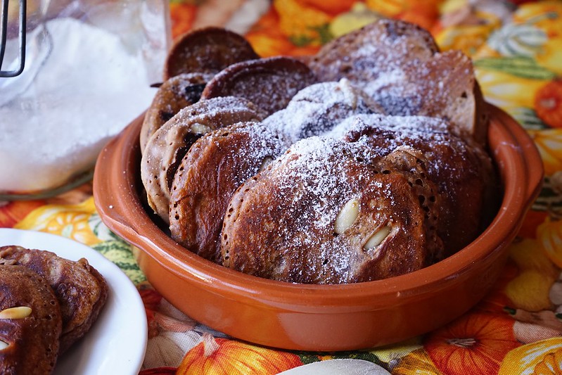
Prompt: Camera-wise, the stack of fried fritters near (324, 157) or the spot at pixel (501, 145), which is closer?
Response: stack of fried fritters near (324, 157)

Prompt: How far is the terracotta baking dish from where the picture was taken in mm?
Response: 359

Prompt: Please give distance of the terracotta baking dish near (318, 302) from the stack of fried fritters near (324, 157). (Unit: mm)
Response: 65

Prompt: camera to the spot at pixel (511, 308) distance pls
(Unit: mm)
Response: 419

Prompt: ok so the spot at pixel (44, 117) and the spot at pixel (414, 322), which one is further away from the camera in this shot
Response: spot at pixel (44, 117)

Prompt: The spot at pixel (501, 145) is how far from the spot at pixel (44, 117) in mm?
Response: 237

